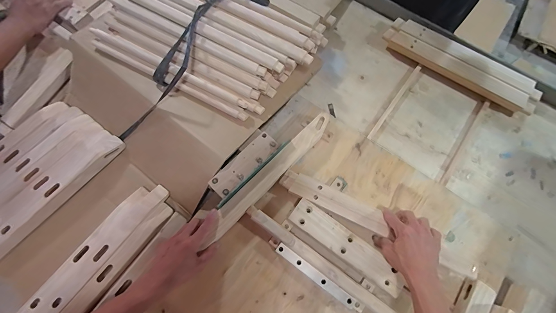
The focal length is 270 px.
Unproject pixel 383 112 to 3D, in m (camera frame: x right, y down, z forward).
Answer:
(0.286, -0.119, 0.723)

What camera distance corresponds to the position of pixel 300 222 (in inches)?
21.84

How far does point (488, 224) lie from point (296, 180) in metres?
0.441

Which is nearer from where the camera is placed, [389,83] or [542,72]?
[389,83]

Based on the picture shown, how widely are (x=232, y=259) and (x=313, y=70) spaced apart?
50.2cm

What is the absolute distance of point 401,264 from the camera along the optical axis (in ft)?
1.556

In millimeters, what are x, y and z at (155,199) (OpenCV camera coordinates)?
(-270, 95, 588)

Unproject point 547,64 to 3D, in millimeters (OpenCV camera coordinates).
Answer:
(1651, -563, 1628)

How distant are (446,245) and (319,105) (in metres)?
0.442

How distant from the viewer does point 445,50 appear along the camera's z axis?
0.729 metres

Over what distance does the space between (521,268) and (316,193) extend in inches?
19.46

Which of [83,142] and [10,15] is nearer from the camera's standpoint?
[83,142]

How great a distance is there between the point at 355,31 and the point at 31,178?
36.15 inches

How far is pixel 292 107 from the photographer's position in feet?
2.253

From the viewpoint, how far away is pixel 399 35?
0.758 m

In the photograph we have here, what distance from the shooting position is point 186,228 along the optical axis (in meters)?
0.526

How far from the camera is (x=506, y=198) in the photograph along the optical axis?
2.118ft

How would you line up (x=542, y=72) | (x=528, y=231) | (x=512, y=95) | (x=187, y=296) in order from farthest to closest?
1. (x=542, y=72)
2. (x=512, y=95)
3. (x=528, y=231)
4. (x=187, y=296)

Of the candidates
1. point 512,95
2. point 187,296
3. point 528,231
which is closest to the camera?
point 187,296

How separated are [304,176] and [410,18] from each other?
22.99 inches

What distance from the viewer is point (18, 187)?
0.586 meters

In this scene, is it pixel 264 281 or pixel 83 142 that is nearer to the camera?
pixel 264 281

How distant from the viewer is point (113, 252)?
0.553 meters
